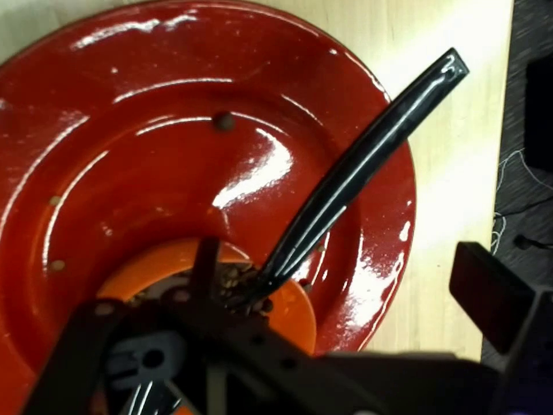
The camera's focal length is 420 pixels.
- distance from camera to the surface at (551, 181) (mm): 2105
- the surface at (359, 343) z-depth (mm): 276
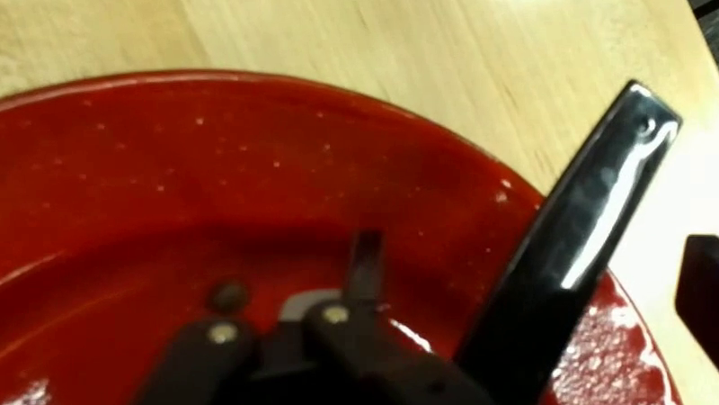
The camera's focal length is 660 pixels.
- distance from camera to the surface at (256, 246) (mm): 172
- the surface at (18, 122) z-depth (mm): 145
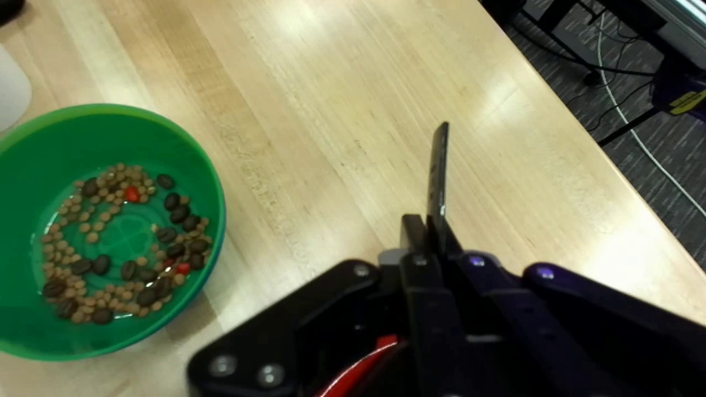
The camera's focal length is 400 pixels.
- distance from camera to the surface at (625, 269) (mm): 267
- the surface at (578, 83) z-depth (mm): 1559
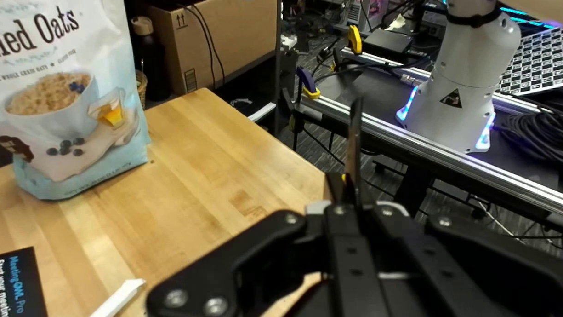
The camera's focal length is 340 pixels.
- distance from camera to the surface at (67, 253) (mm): 370
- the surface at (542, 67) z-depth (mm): 790
